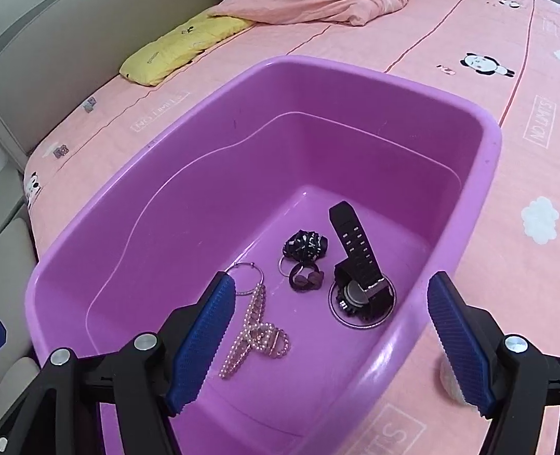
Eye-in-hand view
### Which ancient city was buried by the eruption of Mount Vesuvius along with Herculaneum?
Pompeii

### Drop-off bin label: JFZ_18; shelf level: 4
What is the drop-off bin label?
The drop-off bin label is JFZ_18.

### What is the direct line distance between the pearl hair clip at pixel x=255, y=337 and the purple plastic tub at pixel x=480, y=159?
Approximately 0.265 m.

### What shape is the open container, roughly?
Rectangular with rounded corners

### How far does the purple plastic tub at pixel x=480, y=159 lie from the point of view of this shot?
Approximately 0.173 m.

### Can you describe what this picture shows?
A gripper reaches over an open purple tub holding a few small accessories, including a black watch, on a pink printed sheet.

